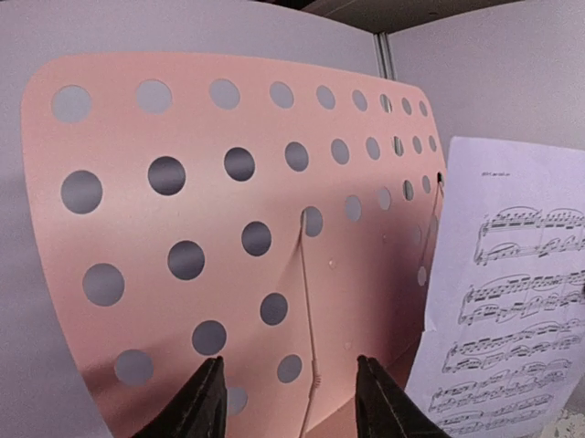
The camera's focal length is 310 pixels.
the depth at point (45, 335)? That's 34.0 centimeters.
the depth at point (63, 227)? That's 11.1 centimeters.
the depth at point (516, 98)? That's 51.1 centimeters.
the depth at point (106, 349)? That's 11.7 centimeters.
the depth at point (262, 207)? That's 17.9 centimeters.
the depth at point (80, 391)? That's 36.7 centimeters.
